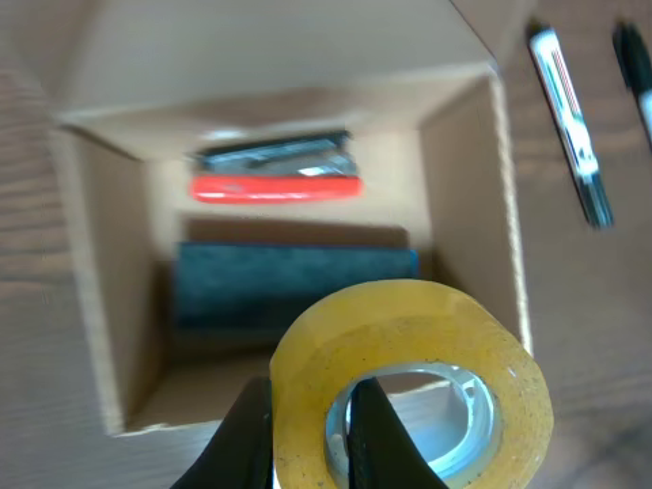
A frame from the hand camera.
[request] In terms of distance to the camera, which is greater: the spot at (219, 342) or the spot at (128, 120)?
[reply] It's the spot at (219, 342).
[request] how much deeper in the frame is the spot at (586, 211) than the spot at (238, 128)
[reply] Roughly 0.071 m.
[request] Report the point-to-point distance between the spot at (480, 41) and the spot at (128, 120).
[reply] About 0.165 m.
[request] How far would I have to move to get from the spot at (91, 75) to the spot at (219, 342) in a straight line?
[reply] Roughly 0.163 m in a straight line.
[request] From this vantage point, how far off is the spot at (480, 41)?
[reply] Close to 0.205 m.
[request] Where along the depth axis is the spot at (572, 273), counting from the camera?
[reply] Its depth is about 0.312 m.
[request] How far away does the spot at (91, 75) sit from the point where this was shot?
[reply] It's roughly 0.192 m from the lens.
